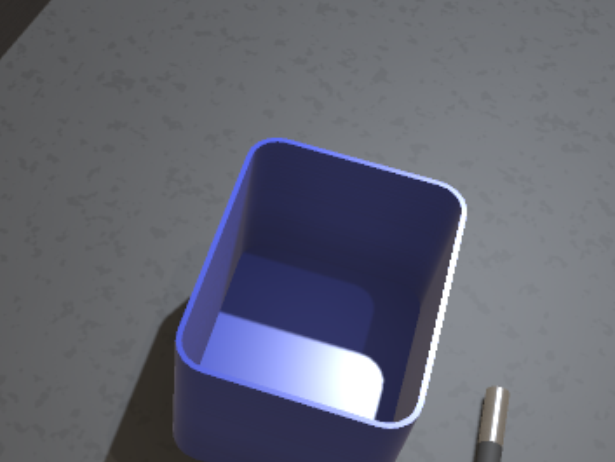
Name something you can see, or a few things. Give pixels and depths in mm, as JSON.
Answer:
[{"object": "bin", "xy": [316, 321], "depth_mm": 475}, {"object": "battery", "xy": [492, 436], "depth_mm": 444}]

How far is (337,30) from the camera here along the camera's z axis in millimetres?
595

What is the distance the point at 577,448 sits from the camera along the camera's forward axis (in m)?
0.457

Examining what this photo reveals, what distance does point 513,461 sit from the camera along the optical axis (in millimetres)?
450

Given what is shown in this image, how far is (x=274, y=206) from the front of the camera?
47.1cm

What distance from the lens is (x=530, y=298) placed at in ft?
1.646

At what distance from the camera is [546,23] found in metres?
0.619

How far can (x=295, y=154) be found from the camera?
1.439 ft

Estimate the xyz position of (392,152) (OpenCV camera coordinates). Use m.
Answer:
(0.045, -0.042, 0.546)

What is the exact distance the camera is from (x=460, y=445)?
451 mm
